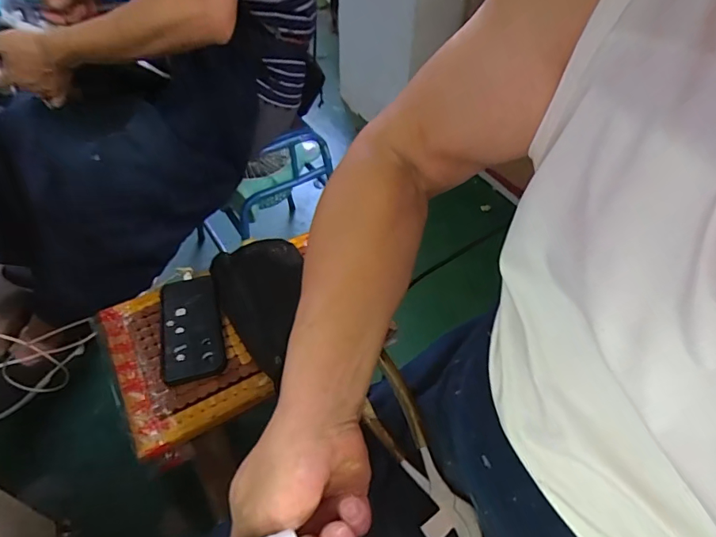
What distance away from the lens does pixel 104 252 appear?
0.871 meters

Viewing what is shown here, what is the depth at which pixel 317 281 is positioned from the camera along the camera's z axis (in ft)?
1.085

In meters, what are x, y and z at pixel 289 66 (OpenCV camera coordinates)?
(-0.138, -0.407, 0.926)

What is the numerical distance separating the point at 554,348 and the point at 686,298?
0.086 m

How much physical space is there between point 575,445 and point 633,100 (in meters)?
0.185

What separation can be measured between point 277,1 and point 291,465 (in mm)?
849

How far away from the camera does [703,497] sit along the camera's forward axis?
20.8 cm

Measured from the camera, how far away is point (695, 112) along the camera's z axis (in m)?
0.188

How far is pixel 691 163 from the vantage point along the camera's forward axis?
0.195 meters

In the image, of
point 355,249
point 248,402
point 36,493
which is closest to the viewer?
point 355,249

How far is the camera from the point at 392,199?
0.345 meters

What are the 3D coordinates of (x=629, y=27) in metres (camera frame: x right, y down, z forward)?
(0.118, -0.104, 0.199)

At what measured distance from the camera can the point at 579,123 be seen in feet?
0.745

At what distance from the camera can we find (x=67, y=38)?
2.264 ft

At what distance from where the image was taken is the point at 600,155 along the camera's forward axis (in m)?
0.226

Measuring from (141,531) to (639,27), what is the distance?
110.9cm

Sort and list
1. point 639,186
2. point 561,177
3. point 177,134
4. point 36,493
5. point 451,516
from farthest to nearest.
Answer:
point 36,493 → point 177,134 → point 451,516 → point 561,177 → point 639,186

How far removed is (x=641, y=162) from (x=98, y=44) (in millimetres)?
797

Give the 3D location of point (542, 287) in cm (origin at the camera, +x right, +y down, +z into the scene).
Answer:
(11.9, 1.2, 29.7)

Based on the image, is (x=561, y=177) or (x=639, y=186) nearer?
(x=639, y=186)

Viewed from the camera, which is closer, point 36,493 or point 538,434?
point 538,434

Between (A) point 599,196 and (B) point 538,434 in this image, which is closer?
(A) point 599,196

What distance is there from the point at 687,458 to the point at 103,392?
1139 millimetres
